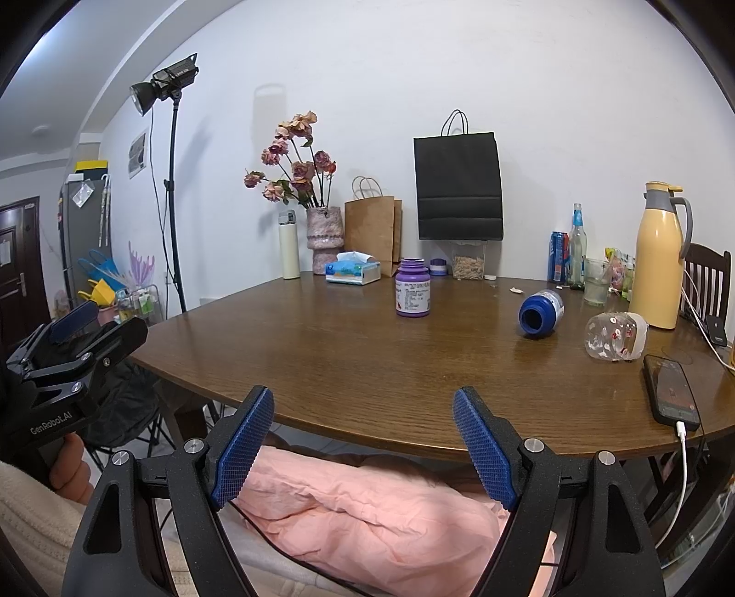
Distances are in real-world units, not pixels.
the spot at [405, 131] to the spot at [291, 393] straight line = 91.1 cm.
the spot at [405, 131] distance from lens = 82.0 cm.
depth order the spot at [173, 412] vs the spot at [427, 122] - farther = The spot at [427, 122].
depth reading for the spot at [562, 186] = 68.3 cm.
